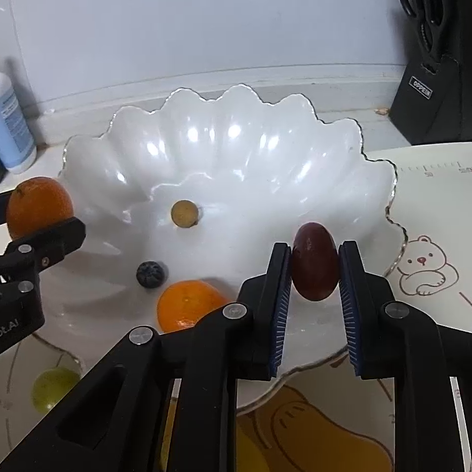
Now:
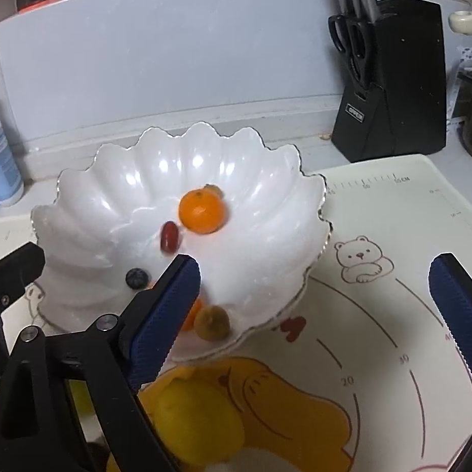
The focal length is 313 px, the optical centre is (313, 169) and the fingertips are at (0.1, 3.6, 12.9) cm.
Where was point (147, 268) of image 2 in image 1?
[164, 262]
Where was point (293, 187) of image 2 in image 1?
[351, 172]
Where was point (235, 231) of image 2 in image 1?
[275, 220]
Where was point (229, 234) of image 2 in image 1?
[267, 223]
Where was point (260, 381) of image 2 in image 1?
[293, 413]
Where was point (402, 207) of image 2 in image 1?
[468, 204]
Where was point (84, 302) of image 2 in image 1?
[85, 301]
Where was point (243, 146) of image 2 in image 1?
[292, 116]
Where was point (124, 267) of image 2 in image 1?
[137, 258]
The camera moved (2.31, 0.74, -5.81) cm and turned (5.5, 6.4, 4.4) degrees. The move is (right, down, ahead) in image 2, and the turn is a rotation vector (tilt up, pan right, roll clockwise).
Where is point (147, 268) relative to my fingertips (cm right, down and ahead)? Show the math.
Same point in image 1: (164, 262)
Lens distortion: too large to triangulate
Depth ≈ 25.4 cm
Right of the camera ≈ -15.6 cm
Down from the camera ≈ 9.3 cm
Offset = (right, down, depth) - fingertips = (-15.6, 9.3, 25.4) - (0.1, 3.6, 12.9) = (-15.7, 5.7, 12.5) cm
If I closed now, would that point be between the fingertips? no
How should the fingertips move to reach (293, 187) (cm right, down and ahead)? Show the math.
Same point in image 1: (351, 172)
Lens distortion: small
With the camera's turn undone = (351, 172) rotated by (-5.5, -6.4, -4.4) degrees = (317, 200)
Shift in x = 317 - 293 = 24 px
Pixels from centre = 317 - 313 = 4 px
Depth = (focal length · move right - pixels from centre · move ahead) / shift = (313 · 2.31 - 4 · (-5.81)) / 24 = (723.03 - (-23.24)) / 24 = 746.27 / 24 = 31.1 cm
Right of the camera = (x - centre x) · depth / focal length = (293 - 313) · 31.1 / 313 = -2.0 cm
Down from the camera = (y - centre y) · depth / focal length = (187 - 169) · 31.1 / 313 = 1.8 cm
Offset = (right, down, depth) - fingertips = (-2.0, 1.8, 31.1) - (0.1, 3.6, 12.9) = (-2.1, -1.8, 18.2) cm
If I closed now, would that point be between the fingertips? no
